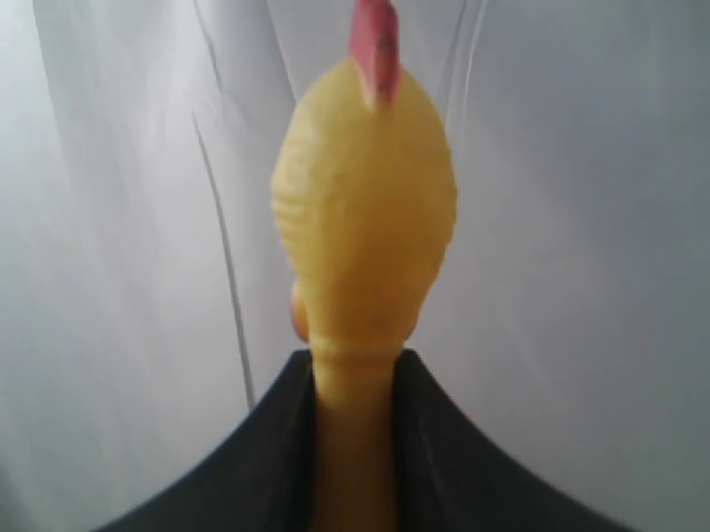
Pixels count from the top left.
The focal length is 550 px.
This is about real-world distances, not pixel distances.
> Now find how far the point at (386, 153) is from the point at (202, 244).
39.1 centimetres
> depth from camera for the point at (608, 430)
32.0 centimetres
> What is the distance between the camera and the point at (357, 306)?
10.0 centimetres
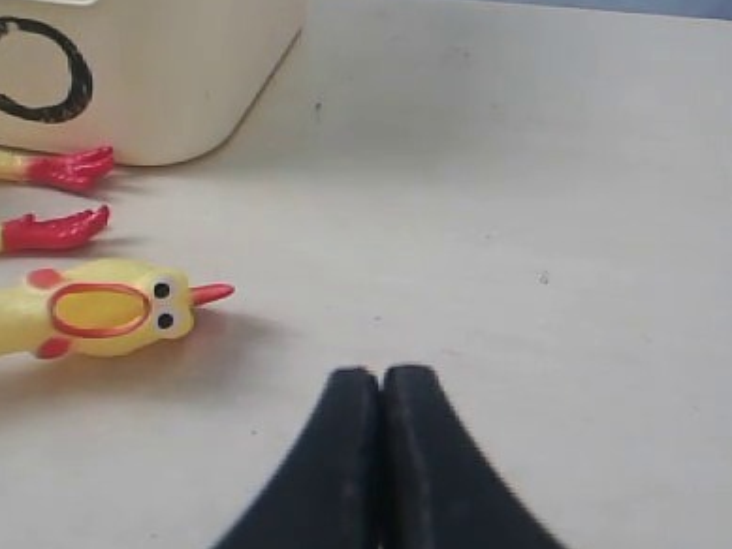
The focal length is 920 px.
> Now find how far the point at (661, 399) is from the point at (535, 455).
6.0 centimetres
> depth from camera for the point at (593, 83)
56.4 centimetres
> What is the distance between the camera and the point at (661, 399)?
36.4 centimetres
